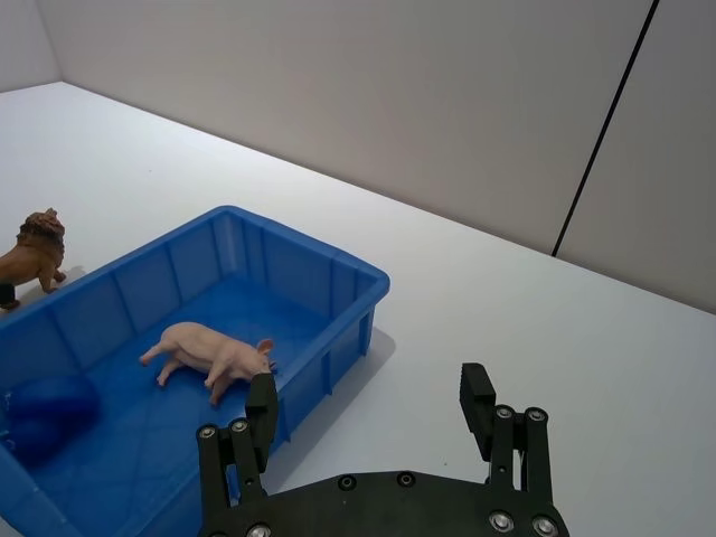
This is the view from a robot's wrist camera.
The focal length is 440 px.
Query: Which is closer to where the photo was taken from, point (385, 194) or the lion doll at (34, 252)? Format: JSON
Result: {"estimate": "lion doll at (34, 252)"}
Query: How far does point (360, 463) lie from the point of view of this shot? I need it in cm. Format: JSON
Result: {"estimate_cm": 29}
Query: Pick the farther one: point (544, 123) or the pig doll at (214, 348). Format: JSON
Result: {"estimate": "point (544, 123)"}
Query: depth from camera for point (597, 285)
I need it in cm. Format: JSON
Result: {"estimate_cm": 44}
